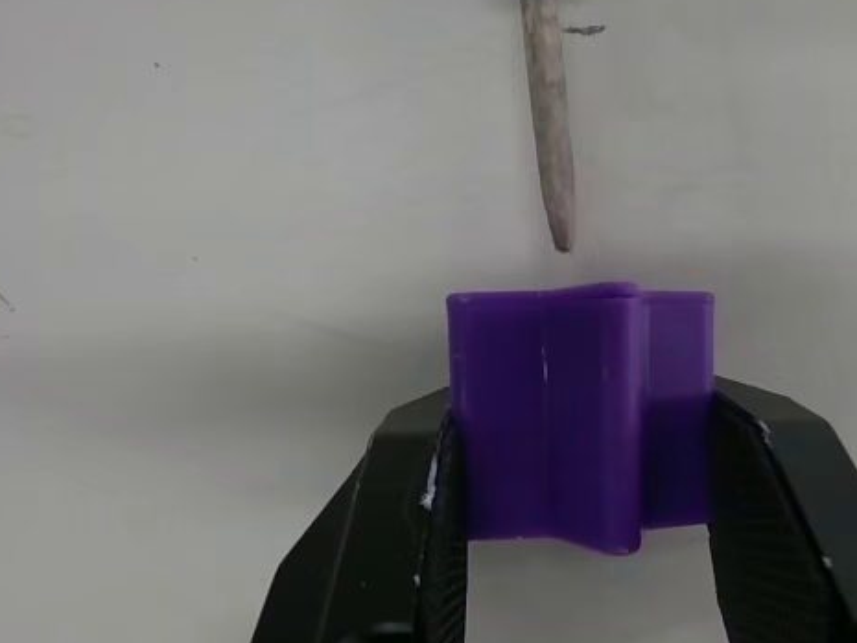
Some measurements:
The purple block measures 1.2 inches across.
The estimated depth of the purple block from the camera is 3.2 inches.
